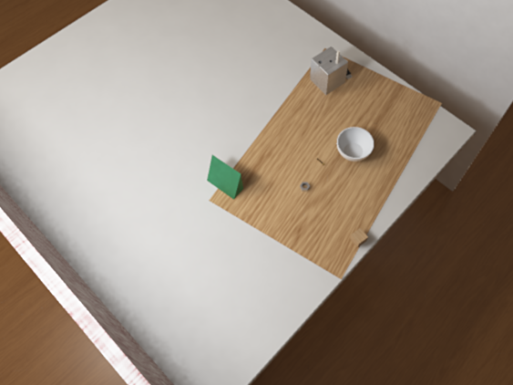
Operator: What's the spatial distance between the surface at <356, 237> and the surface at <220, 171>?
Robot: ~12.6 inches
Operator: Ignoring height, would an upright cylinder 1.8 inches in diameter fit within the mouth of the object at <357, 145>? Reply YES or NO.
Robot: YES
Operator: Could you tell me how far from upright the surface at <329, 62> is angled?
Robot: ~89°
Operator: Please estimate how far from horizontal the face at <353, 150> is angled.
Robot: ~0°
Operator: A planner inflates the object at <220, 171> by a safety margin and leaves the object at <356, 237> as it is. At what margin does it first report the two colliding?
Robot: ~10.0 inches
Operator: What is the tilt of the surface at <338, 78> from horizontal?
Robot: ~90°
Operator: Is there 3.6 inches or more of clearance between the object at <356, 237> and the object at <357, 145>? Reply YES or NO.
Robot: YES
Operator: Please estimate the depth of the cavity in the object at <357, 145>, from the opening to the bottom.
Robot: ~1.5 inches
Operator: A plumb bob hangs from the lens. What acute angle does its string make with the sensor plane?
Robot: ~65°
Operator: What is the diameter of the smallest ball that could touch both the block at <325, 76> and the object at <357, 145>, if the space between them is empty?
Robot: ~5.0 inches
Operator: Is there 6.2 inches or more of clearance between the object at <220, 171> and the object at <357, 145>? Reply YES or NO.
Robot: YES
